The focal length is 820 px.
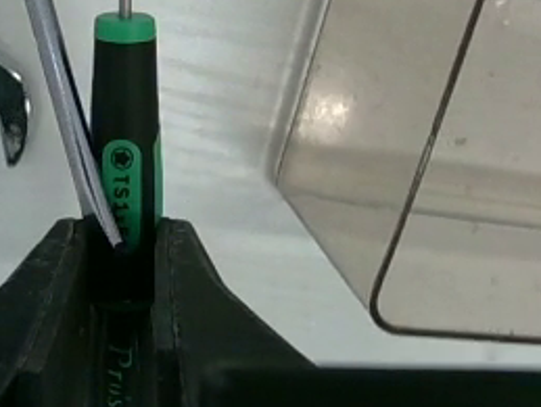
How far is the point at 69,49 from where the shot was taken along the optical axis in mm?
186

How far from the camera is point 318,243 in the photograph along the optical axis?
23.2cm

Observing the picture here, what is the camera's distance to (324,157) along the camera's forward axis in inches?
8.69

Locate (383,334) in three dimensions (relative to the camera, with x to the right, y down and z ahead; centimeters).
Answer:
(3.3, 3.9, 25.4)

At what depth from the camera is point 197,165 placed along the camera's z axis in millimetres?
210

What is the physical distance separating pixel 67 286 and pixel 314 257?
133mm

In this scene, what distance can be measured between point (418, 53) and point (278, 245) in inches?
2.48

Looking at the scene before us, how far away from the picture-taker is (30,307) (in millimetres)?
97

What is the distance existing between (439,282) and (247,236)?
0.209ft

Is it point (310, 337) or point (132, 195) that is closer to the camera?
point (132, 195)

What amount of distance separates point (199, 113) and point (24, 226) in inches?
2.08

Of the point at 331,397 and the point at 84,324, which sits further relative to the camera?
the point at 84,324

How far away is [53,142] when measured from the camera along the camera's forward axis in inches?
7.66

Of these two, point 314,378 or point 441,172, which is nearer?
point 314,378

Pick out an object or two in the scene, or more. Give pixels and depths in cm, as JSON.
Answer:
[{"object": "black screwdriver", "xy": [122, 138], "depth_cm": 13.2}, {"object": "containers", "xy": [337, 138], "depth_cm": 21.9}]

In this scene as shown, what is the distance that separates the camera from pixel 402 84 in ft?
0.717

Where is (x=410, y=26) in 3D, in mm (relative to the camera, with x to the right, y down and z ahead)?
(35, -45, 212)

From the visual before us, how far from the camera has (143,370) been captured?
5.60 inches
